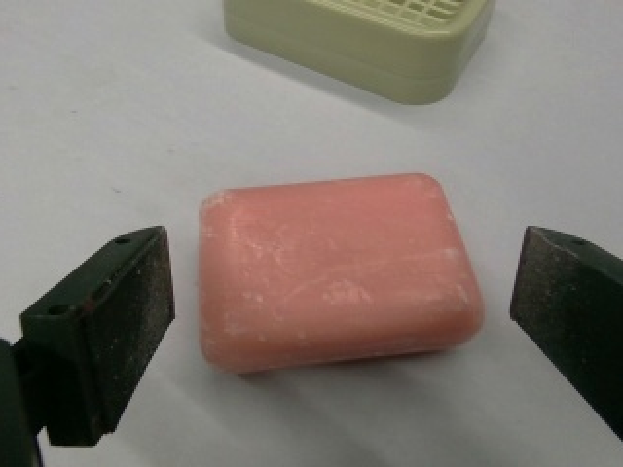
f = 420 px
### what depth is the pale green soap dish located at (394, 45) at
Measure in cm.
17.2 centimeters

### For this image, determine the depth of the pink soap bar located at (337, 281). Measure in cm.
11.2 centimeters

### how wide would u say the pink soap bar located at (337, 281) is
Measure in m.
0.073 meters

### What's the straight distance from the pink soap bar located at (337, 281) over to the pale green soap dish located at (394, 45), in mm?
111 millimeters

